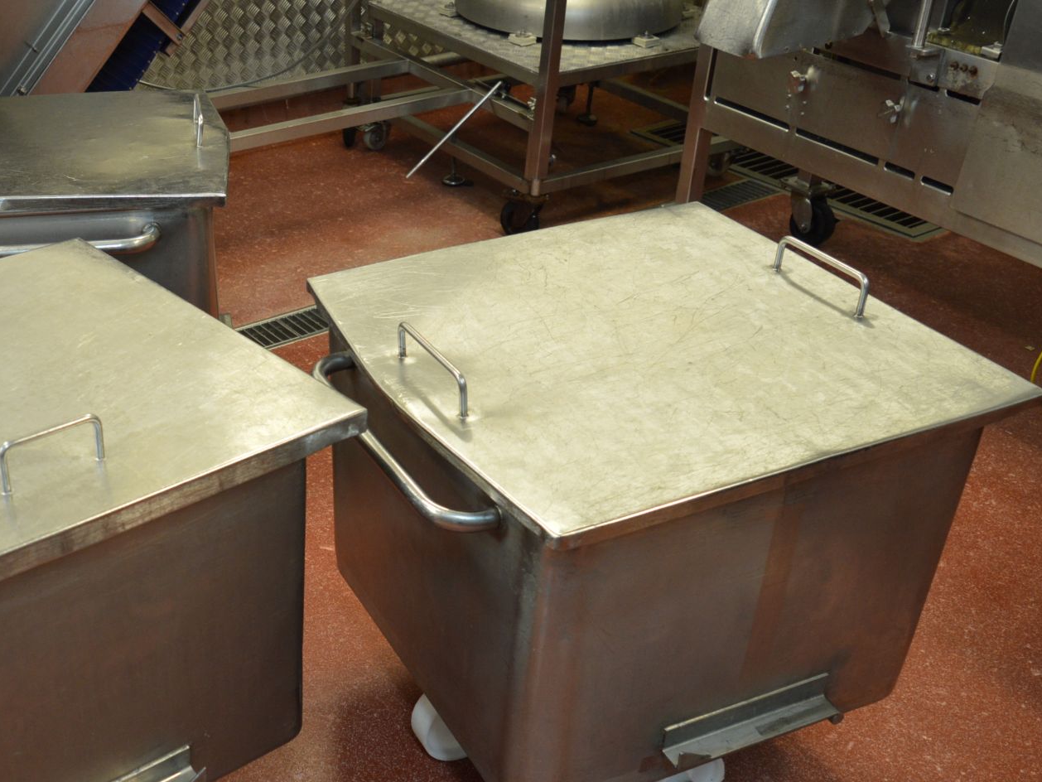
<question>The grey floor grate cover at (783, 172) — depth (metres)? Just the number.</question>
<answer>3.88</answer>
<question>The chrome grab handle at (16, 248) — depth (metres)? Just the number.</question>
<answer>2.38</answer>
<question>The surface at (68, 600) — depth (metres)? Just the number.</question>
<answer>1.66</answer>
